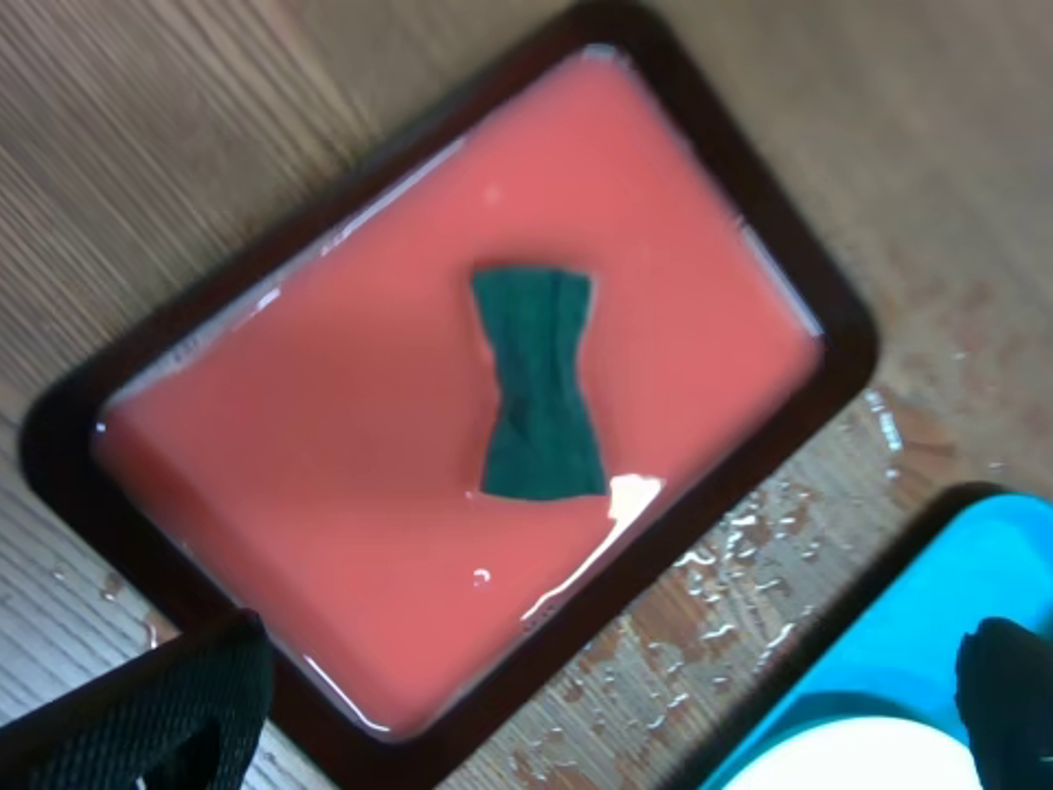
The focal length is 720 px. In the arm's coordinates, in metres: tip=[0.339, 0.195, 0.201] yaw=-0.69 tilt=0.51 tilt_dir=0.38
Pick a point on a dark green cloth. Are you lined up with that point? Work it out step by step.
Dark green cloth: at (542, 468)
Spot straight below the gripper: (487, 476)
Offset right in the picture ≈ 0.020 m
Offset up in the picture ≈ 0.004 m
Picture right, in the arm's axes = (cos(yaw), sin(yaw)) = (cos(-0.69), sin(-0.69)) = (0.771, -0.637)
Picture up, in the arm's axes = (-sin(yaw), cos(yaw)) = (0.637, 0.771)
Move = offset right × picture right + offset up × picture up = 0.020 × (0.771, -0.637) + 0.004 × (0.637, 0.771) = (0.018, -0.010) m
Target = tip + move = (0.339, 0.195) + (0.018, -0.010) = (0.357, 0.185) m
Length of the move = √(0.018² + (-0.010)²) = 0.021 m
Lined up (within 0.02 m)? 0.021 ≥ 0.02, so no
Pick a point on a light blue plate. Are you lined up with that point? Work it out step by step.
Light blue plate: at (1005, 567)
Spot straight below the gripper: (487, 476)
Offset right in the picture ≈ 0.258 m
Offset up in the picture ≈ -0.053 m
Picture right, in the arm's axes = (cos(yaw), sin(yaw)) = (cos(-0.69), sin(-0.69)) = (0.771, -0.637)
Picture up, in the arm's axes = (-sin(yaw), cos(yaw)) = (0.637, 0.771)
Move = offset right × picture right + offset up × picture up = 0.258 × (0.771, -0.637) + (-0.053) × (0.637, 0.771) = (0.165, -0.205) m
Target = tip + move = (0.339, 0.195) + (0.165, -0.205) = (0.504, -0.010) m
Length of the move = √(0.165² + (-0.205)²) = 0.263 m
Lined up (within 0.02 m)? 0.263 ≥ 0.02, so no
